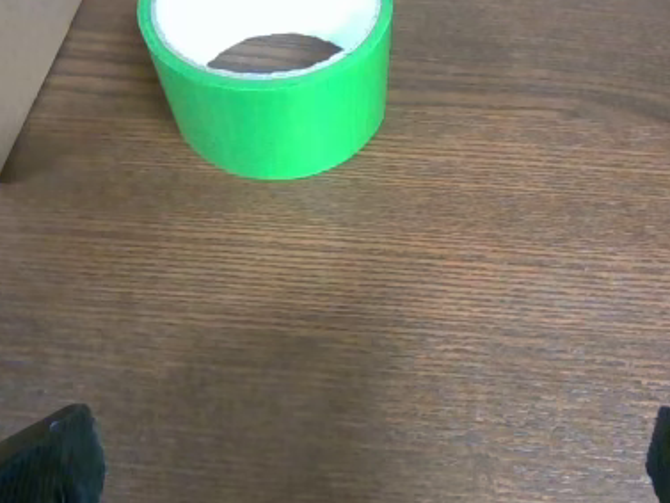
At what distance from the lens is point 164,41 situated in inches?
7.52

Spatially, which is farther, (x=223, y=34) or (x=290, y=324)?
(x=223, y=34)

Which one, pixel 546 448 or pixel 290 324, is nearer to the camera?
pixel 546 448

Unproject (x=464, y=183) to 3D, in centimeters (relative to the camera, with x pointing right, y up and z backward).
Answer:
(5.2, 2.7, -22.4)

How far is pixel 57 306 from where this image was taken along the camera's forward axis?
204 millimetres

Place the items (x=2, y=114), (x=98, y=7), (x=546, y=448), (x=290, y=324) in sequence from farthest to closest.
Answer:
(x=98, y=7)
(x=2, y=114)
(x=290, y=324)
(x=546, y=448)

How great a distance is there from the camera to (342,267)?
8.20 inches

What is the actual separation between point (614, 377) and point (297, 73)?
0.144m

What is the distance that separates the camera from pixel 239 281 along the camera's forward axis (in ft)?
0.678

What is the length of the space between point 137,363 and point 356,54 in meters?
0.124

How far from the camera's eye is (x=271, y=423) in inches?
7.24

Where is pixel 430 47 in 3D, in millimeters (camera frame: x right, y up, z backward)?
(45, 94, -259)

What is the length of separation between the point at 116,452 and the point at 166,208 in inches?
3.41

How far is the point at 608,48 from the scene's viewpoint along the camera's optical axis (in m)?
0.258

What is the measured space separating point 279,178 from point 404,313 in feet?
0.238

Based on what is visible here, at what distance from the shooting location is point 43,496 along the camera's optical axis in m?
0.084

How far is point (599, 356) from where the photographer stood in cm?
19.0

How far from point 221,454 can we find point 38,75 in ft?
0.582

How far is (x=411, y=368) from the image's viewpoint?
0.625ft

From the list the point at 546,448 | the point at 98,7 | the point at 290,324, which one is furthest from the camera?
the point at 98,7

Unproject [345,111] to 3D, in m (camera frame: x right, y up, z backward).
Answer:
(0.004, 0.050, -0.204)

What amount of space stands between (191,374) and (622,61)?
0.229 m

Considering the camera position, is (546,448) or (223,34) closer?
(546,448)
